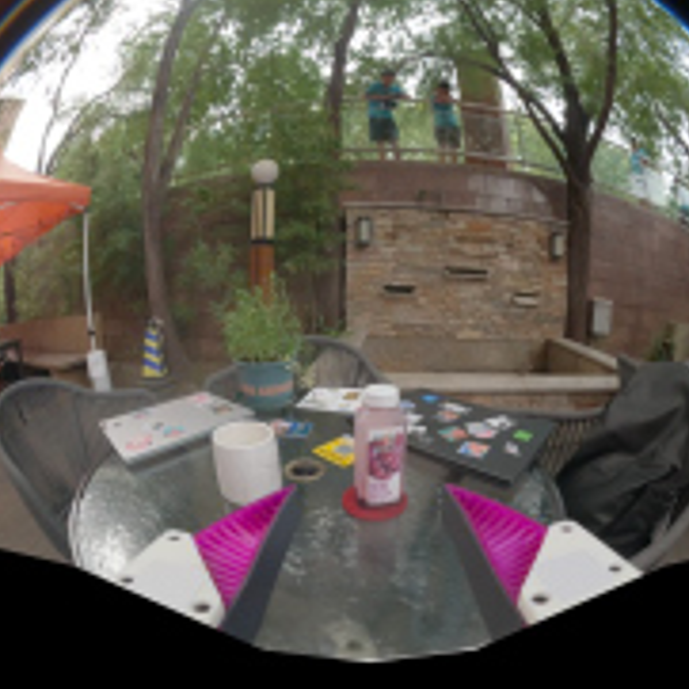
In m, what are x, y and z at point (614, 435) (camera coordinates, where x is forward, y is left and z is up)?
(0.444, -0.497, -0.165)

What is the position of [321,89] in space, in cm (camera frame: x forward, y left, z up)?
(262.0, 29.6, 260.1)

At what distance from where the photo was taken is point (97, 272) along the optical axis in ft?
10.405

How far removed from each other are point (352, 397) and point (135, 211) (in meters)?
3.604

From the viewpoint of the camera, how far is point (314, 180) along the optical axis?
2.712 meters

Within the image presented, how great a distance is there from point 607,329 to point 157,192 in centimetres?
545.7

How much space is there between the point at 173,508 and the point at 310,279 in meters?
2.926

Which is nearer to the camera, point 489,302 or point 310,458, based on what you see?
point 310,458

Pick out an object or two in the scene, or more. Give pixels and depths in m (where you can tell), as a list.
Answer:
- white cup (249,462): 0.396 m
- stone wall (454,279): 3.251 m
- red coaster (382,504): 0.399 m
- small bottle (382,447): 0.371 m
- dark bag (645,454): 0.364 m
- round glass table (363,584)

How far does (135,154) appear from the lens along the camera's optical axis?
2.804 metres

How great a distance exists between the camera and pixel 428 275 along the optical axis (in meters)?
3.265

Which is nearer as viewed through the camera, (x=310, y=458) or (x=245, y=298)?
(x=310, y=458)

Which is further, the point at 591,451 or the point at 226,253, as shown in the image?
the point at 226,253

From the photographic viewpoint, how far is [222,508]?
39.1 centimetres

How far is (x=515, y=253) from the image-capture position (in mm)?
3134

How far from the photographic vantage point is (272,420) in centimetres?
69.0

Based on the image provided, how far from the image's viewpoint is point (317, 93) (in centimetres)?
263.0

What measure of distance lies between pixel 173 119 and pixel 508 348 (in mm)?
4645
